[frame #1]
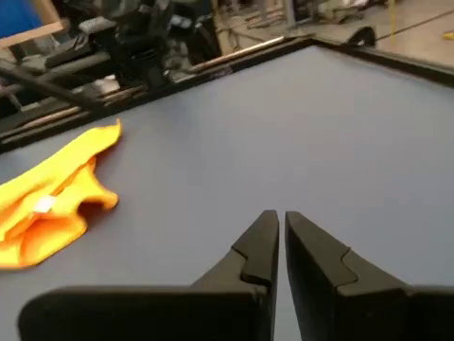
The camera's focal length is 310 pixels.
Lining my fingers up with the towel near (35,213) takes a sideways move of 25 centimetres left.
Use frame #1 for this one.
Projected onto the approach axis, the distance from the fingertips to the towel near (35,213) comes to 20 centimetres.
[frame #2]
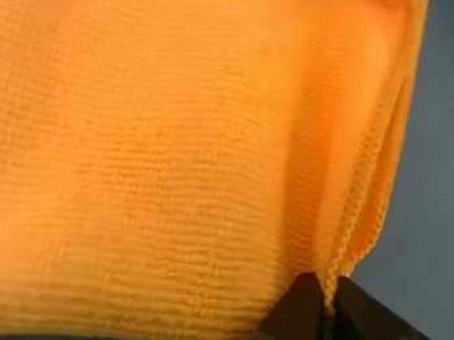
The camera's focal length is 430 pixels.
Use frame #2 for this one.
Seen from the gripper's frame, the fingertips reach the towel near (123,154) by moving 5 centimetres left, 4 centimetres up and 0 centimetres forward.
